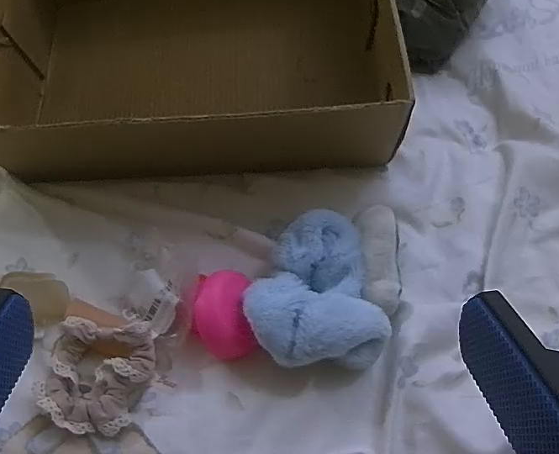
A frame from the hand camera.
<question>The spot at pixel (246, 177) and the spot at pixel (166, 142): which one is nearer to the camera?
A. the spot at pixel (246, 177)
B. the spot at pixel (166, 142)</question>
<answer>B</answer>
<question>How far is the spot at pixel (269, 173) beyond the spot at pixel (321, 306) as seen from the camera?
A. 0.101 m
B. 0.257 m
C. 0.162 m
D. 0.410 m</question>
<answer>A</answer>
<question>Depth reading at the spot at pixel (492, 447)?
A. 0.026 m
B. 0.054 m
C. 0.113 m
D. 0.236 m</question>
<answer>D</answer>
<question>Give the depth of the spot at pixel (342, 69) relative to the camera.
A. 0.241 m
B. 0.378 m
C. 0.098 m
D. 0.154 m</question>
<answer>B</answer>
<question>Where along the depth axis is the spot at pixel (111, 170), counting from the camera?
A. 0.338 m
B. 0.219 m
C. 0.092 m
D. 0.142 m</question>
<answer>A</answer>
